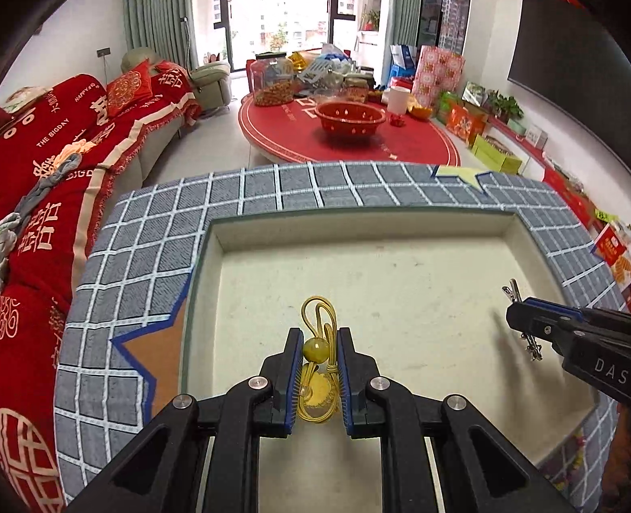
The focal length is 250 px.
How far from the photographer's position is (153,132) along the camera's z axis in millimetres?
1028

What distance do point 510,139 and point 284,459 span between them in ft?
7.312

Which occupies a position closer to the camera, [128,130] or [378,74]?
[128,130]

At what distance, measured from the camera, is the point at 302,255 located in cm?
19.4

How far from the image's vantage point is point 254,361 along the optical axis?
0.142 metres

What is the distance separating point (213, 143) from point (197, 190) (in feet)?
5.222

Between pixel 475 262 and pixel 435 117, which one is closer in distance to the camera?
pixel 475 262

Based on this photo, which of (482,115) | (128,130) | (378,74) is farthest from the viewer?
(378,74)

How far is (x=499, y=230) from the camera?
0.207 meters

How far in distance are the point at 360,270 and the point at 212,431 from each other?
0.493ft

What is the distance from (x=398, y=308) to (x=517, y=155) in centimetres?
203.9

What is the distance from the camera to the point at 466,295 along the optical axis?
0.171 meters

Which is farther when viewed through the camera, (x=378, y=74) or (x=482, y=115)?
(x=378, y=74)

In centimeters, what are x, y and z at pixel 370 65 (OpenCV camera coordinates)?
(78.2, -281.2, 278.4)

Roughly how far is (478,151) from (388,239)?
76.35 inches

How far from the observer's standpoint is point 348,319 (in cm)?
16.0

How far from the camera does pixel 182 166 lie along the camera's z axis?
1.365 metres

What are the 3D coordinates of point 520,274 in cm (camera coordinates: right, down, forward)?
(20.4, 1.4, 18.6)

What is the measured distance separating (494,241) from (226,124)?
212.6cm

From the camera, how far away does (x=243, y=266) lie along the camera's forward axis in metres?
0.187

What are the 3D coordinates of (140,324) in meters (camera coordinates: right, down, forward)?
(-0.139, 0.051, 0.156)

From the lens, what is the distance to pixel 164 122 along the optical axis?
112.9 centimetres

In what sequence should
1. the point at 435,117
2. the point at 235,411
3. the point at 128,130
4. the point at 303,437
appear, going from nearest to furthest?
the point at 235,411 → the point at 303,437 → the point at 128,130 → the point at 435,117
